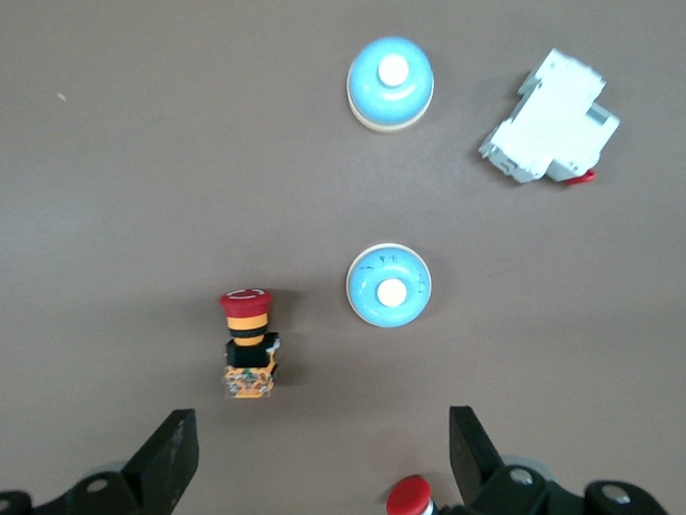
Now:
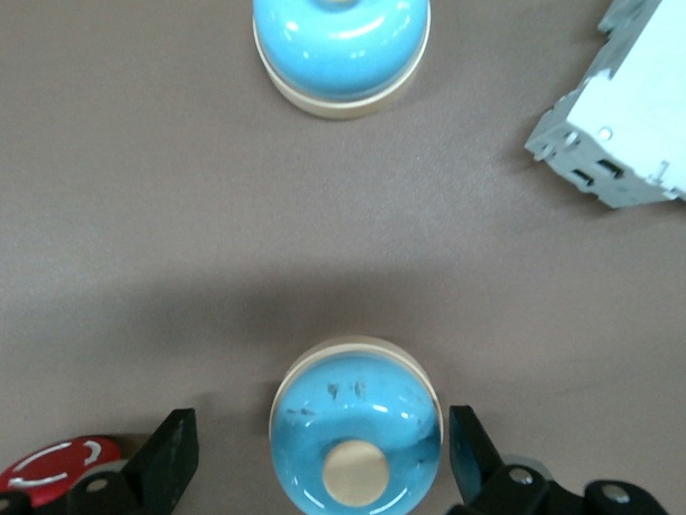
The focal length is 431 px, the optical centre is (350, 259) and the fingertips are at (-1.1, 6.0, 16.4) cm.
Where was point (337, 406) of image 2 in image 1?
[384, 265]
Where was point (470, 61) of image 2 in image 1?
[452, 106]
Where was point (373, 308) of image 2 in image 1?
[399, 228]
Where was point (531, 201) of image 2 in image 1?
[480, 178]
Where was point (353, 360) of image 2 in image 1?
[390, 248]
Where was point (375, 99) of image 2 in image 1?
[405, 125]
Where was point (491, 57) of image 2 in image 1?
[463, 104]
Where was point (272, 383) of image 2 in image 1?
[348, 263]
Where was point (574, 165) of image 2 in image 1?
[499, 161]
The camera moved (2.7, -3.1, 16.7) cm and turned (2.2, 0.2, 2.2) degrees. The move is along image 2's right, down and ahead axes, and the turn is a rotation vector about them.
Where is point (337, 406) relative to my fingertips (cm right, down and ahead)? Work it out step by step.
Match in image 1: (384, 265)
Lens distortion: small
With the camera's turn undone = (384, 265) rotated by (-2.2, -0.2, -2.2) degrees = (383, 280)
Shift in y = 280 − 406 = -126 px
Pixels from centre = 280 − 259 = 21 px
Depth = (focal length × move down − pixels from centre × move ahead) ÷ shift = (431 × (-3.1) − 21 × 16.7) ÷ (-126) = (-1336.1 − 350.7) ÷ (-126) = -1686.8 ÷ (-126) = 13.4 cm
Right of the camera = (x − centre x) × depth ÷ focal length = (337 − 350) × 13.4 ÷ 431 = -0.4 cm
Down from the camera = (y − centre y) × depth ÷ focal length = (406 − 259) × 13.4 ÷ 431 = 4.6 cm
Offset = (right, down, depth) − fingertips = (-0.4, 4.6, 13.4) − (-1.1, 6.0, 16.4) = (0.7, -1.4, -3.0) cm
Between the fingers? maybe
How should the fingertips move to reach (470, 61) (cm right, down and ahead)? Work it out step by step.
Match in image 1: (452, 106)
Lens distortion: small
With the camera's turn undone = (452, 106) rotated by (-2.2, -0.2, -2.2) degrees = (444, 121)
Shift in y = 121 − 61 = 60 px
Pixels from centre = 121 − 259 = -138 px
Depth = (focal length × move down − pixels from centre × move ahead) ÷ shift = (431 × (-3.1) − (-138) × 16.7) ÷ 60 = (-1336.1 − (-2304.6)) ÷ 60 = 968.5 ÷ 60 = 16.1 cm
Right of the camera = (x − centre x) × depth ÷ focal length = (470 − 350) × 16.1 ÷ 431 = 4.5 cm
Down from the camera = (y − centre y) × depth ÷ focal length = (61 − 259) × 16.1 ÷ 431 = -7.4 cm
Offset = (right, down, depth) − fingertips = (4.5, -7.4, 16.1) − (-1.1, 6.0, 16.4) = (5.6, -13.4, -0.3) cm
Between the fingers? no
